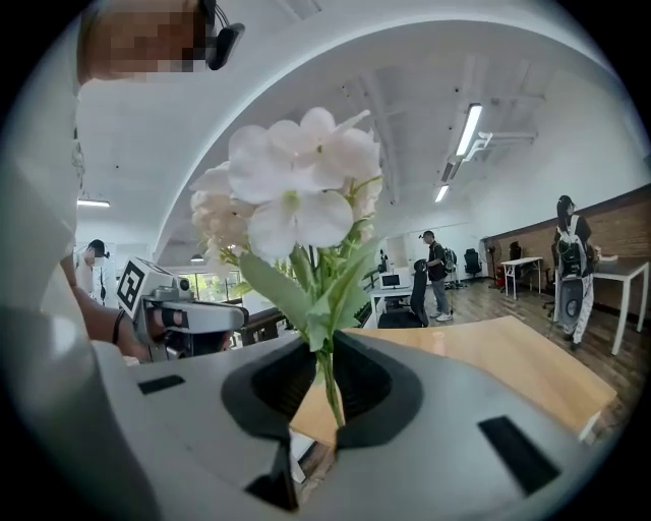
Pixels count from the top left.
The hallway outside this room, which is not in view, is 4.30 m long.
(1) Depth of the spot at pixel [433, 321] minus depth of the spot at pixel [275, 178]?
Solution: 222.5 centimeters.
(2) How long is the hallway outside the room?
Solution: The hallway is 4.30 m long.
(3) What depth would a depth sensor at the camera report for the spot at pixel [294, 181]?
Solution: 8.2 centimeters.
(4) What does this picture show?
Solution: A gripper's wide-angle camera looks at white flowers with green leaves, with people and tables in a bright room behind them.
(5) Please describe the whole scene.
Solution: White flowers with green leaves stand in front of a grey and black gripper, seen through a fisheye lens. On the left is another handheld device with a black and white square marker, and a wooden table top lies to the right. Behind them is a large white-walled room with a wood floor, ceiling lights, tables and several people.
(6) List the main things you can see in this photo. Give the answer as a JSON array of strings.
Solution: ["white flowers with green leaves", "grey and black gripper", "handheld device with a black and white square marker", "wooden table top", "white-legged tables", "people", "black chair", "ceiling lights", "wood floor"]
(7) Quick one: how much further out is the spot at pixel [463, 261] than the spot at pixel [461, 307]?
Solution: 185.5 centimeters.
(8) Depth of the blooms near [296, 193] from the viewer?
Solution: 8.3 centimeters.
